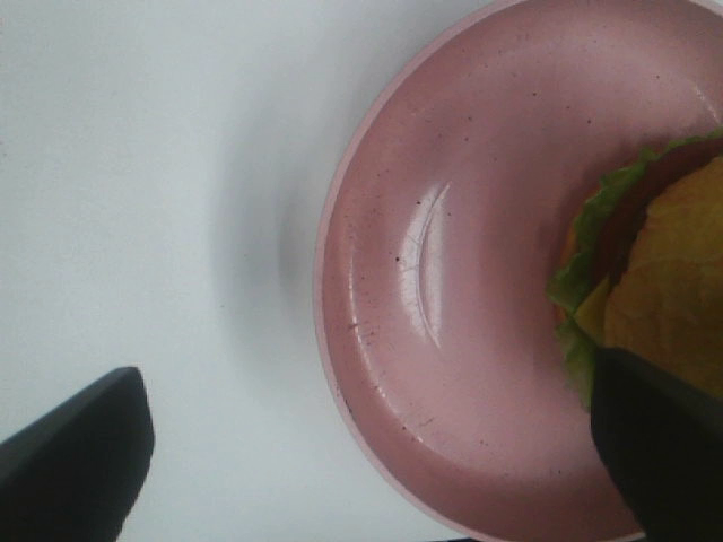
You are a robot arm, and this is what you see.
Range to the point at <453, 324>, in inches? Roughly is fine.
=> Approximately 9in
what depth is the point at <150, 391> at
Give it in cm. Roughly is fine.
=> Approximately 21cm
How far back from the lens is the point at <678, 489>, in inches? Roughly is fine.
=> Approximately 4in
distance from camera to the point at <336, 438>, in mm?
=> Approximately 222mm
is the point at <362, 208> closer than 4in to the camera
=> No
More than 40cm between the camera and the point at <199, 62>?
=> No
